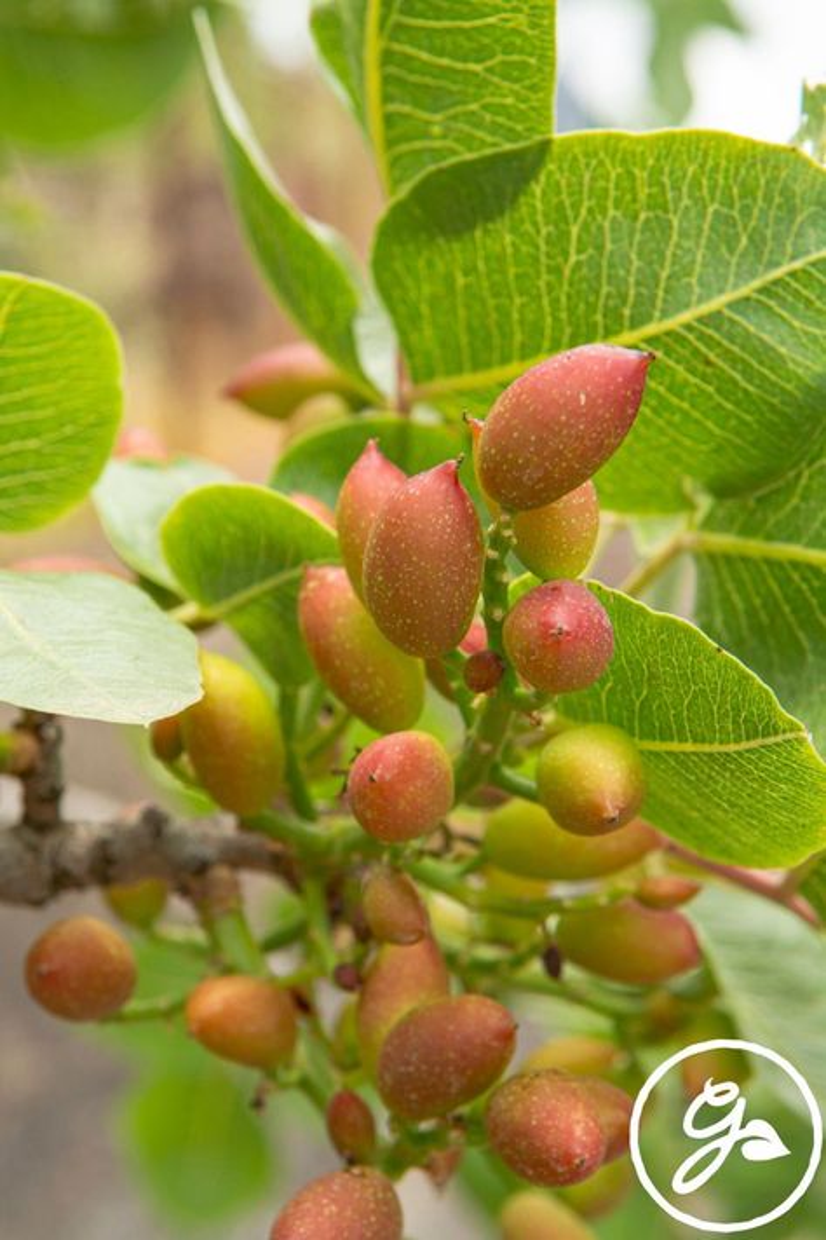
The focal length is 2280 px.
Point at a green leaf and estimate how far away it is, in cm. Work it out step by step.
Position in the image: (286, 231)
Opposite edges: (196, 18), (366, 395)
Size in pixels = sqrt((366 - 196)^2 + (395 - 18)^2) = 414 px
Physical size: about 5.3 cm
Depth = focal length * physical size / size in pixels = 2280 * 5.3 / 414 = 29.2 cm
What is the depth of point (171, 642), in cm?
23.9
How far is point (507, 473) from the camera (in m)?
0.218
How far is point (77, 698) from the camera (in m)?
0.220
